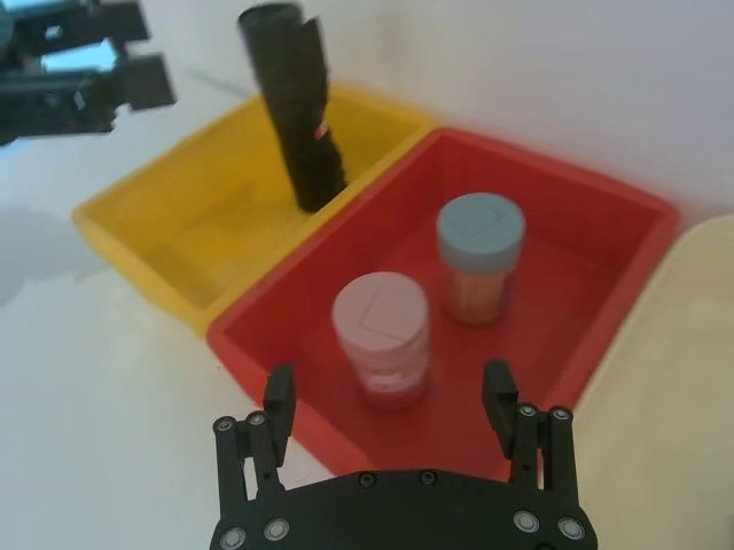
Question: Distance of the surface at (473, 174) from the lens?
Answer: 14.0 inches

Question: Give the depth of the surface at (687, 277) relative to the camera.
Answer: 11.3 inches

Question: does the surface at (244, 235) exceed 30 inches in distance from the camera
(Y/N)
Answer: N

